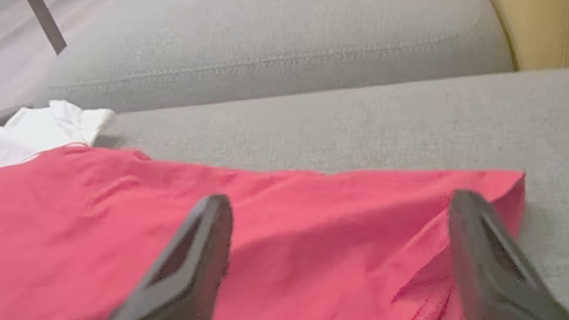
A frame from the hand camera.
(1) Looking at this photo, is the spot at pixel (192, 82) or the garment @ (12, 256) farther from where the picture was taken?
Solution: The spot at pixel (192, 82).
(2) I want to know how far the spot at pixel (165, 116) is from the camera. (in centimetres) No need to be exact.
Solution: 42 cm.
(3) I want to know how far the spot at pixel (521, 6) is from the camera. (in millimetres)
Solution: 538 mm.
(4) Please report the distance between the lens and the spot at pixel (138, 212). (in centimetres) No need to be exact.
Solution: 28 cm.
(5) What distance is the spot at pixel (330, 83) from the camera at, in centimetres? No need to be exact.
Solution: 57 cm.
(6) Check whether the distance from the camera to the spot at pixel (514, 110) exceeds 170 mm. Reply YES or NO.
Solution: YES.
